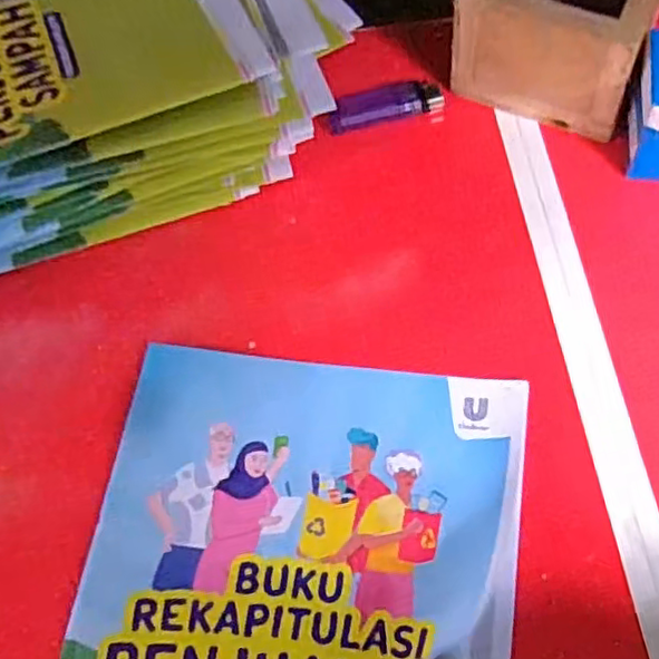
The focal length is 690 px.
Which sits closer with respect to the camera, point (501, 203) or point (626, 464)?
point (626, 464)

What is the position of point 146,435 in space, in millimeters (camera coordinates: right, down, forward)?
(-98, 62, 409)

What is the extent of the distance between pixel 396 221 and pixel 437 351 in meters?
0.097

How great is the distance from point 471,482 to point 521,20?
28.6 cm

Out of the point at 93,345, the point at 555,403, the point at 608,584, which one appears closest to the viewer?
the point at 608,584

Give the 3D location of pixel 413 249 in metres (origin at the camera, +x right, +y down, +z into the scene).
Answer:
(0.057, -0.050, 0.453)

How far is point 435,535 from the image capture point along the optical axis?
0.360 metres

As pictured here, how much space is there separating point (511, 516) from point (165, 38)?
34.7 centimetres

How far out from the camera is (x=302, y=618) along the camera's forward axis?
1.155ft

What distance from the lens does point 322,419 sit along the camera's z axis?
0.404 metres

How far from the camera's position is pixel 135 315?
45.5 cm

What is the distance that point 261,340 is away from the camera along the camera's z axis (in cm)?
43.5

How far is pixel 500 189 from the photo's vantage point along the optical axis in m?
0.468

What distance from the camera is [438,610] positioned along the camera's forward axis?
0.339 m

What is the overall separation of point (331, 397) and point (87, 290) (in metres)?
0.170

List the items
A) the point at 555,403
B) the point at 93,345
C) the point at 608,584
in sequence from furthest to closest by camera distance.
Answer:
the point at 93,345 > the point at 555,403 > the point at 608,584

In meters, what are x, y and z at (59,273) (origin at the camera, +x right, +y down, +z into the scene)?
(-0.162, -0.030, 0.480)

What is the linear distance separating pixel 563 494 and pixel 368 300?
0.169 meters

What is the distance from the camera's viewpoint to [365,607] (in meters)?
0.348

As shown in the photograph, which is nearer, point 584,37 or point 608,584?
point 608,584

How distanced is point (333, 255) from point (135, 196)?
12.3cm

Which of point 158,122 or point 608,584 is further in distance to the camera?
point 158,122

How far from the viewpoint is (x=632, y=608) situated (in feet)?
1.072
